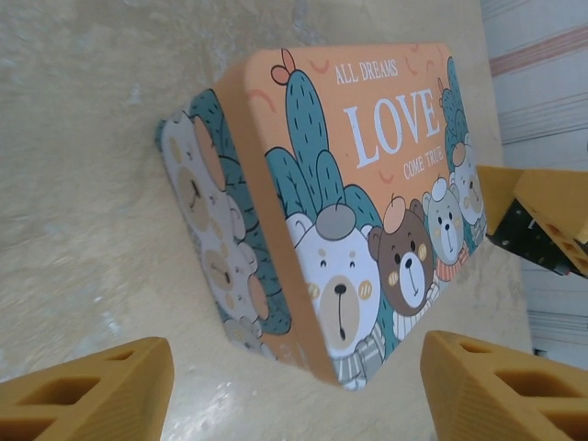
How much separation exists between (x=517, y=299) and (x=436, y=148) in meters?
0.43

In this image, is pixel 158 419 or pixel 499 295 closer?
pixel 158 419

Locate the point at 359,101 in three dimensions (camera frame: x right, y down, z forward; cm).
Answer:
(2.9, -4.8, 14.9)

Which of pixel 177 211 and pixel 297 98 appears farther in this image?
pixel 177 211

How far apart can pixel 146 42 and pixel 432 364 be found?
172mm

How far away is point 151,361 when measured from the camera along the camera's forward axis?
3.24 inches

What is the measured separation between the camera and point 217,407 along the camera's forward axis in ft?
0.58

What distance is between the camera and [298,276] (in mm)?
122

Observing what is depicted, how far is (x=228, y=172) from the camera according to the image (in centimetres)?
13.0

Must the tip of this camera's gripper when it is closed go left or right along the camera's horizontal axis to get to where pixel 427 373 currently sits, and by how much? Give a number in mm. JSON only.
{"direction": "right", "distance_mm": 34}

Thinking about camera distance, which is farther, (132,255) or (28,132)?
(132,255)

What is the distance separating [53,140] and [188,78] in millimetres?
70

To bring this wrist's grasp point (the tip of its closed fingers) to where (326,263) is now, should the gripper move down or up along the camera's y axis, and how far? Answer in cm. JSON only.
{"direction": "up", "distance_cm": 1.8}

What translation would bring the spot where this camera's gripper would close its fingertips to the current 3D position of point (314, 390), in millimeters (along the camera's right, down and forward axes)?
(14, 73, 128)

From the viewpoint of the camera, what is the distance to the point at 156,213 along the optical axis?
161 mm

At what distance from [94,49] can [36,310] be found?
10.6 centimetres

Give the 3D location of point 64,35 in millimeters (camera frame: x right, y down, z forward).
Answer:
(-90, -73, 141)

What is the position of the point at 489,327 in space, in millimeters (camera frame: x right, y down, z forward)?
(239, 132, 427)

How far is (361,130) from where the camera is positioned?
14.8 cm

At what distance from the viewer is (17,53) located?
13.0 cm

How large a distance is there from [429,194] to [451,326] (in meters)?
0.23

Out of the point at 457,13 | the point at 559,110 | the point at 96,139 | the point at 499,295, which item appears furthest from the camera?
the point at 559,110

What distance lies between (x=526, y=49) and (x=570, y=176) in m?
0.46

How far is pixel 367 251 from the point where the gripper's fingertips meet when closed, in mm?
64

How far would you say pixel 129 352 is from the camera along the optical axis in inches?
3.20

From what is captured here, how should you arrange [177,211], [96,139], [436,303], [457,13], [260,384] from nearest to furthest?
[96,139]
[177,211]
[260,384]
[436,303]
[457,13]

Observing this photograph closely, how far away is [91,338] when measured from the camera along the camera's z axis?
0.14 meters
